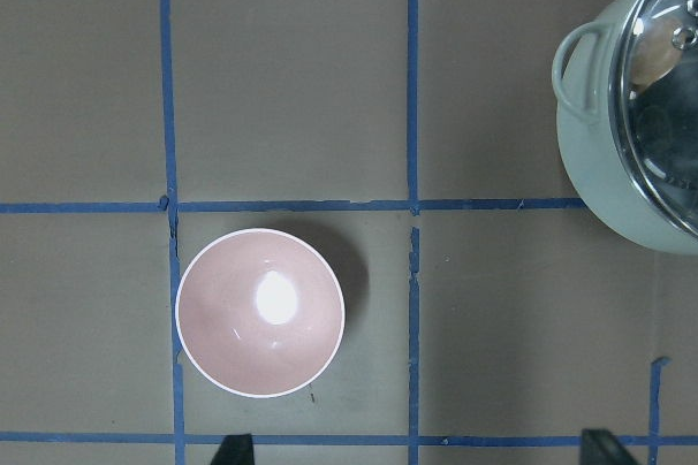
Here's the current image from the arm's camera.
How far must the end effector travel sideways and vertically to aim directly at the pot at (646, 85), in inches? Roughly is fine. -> Right 9 inches; up 7 inches.
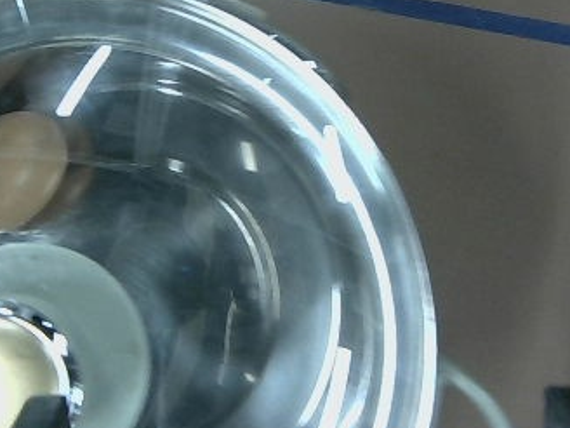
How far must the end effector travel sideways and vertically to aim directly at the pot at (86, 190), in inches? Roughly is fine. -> Left 3 inches; up 0 inches.
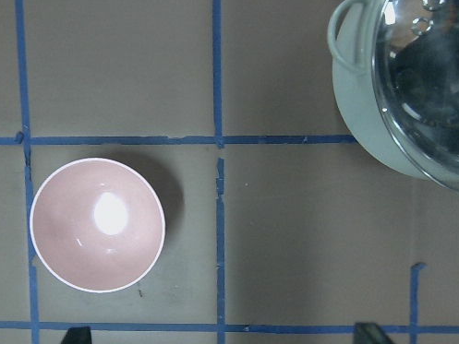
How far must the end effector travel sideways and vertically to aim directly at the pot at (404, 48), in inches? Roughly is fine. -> Right 9 inches; up 7 inches.
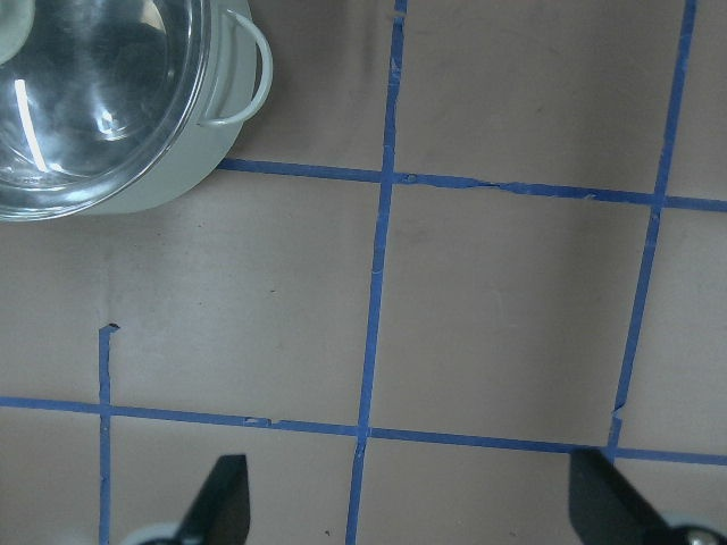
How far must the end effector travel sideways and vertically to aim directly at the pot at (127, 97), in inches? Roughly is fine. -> Left 8 inches; up 6 inches.
